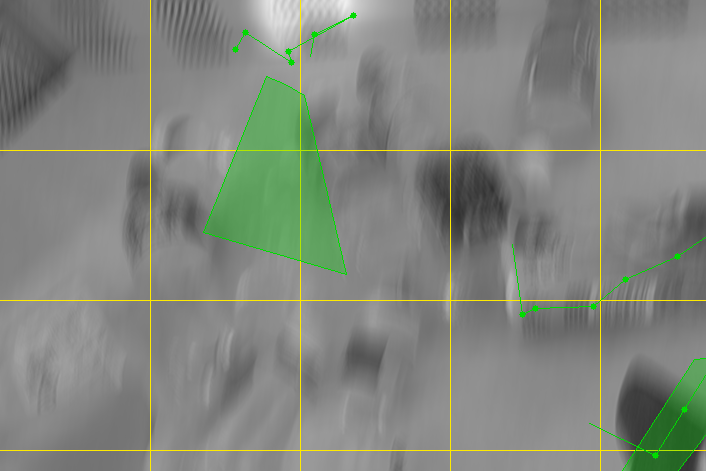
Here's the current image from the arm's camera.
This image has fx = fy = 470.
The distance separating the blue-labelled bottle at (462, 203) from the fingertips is 23 centimetres.
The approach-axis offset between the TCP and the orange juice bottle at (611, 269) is 15 centimetres.
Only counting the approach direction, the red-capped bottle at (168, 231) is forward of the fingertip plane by 25 centimetres.
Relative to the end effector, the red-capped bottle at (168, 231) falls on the left.
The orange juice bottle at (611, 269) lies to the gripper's right.
